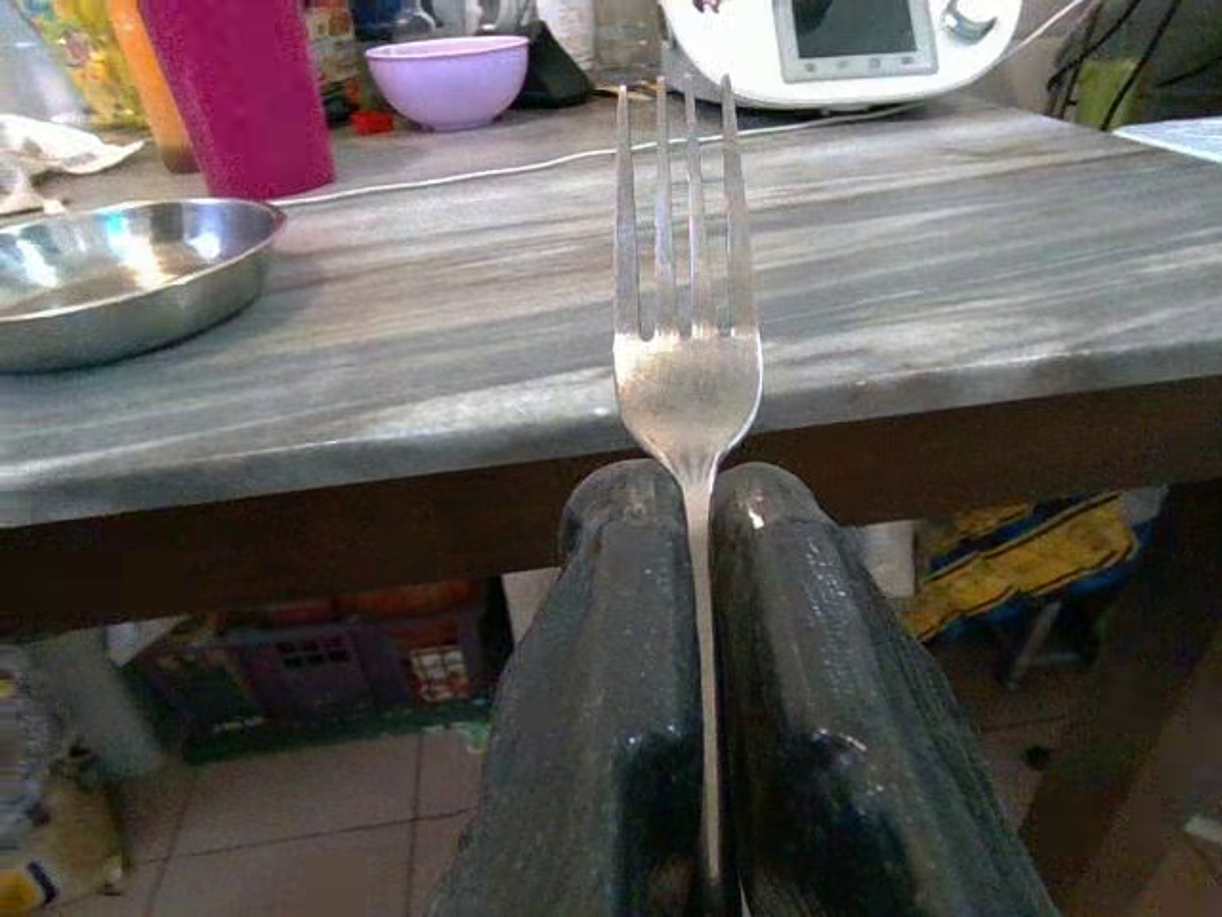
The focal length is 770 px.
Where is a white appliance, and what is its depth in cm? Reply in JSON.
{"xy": [791, 52], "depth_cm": 57.4}
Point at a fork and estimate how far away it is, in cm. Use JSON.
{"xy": [690, 373], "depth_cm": 12.1}
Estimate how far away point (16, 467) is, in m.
0.236
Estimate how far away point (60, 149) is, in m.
0.632
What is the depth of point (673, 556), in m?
0.075
